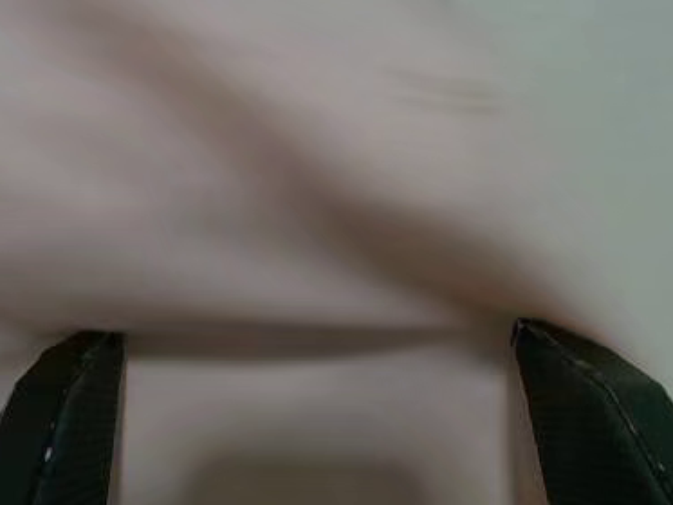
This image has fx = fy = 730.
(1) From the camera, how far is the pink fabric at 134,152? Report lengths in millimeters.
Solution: 82 millimeters.
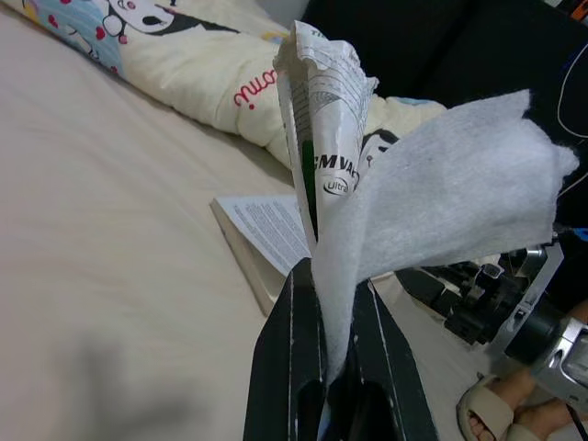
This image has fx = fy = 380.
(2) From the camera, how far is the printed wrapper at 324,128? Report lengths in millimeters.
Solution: 95 millimeters.
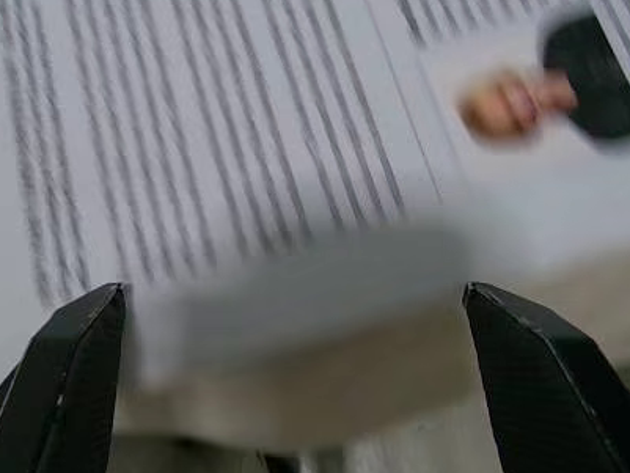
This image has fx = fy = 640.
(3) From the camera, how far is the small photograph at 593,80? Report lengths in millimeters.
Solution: 130 millimeters.
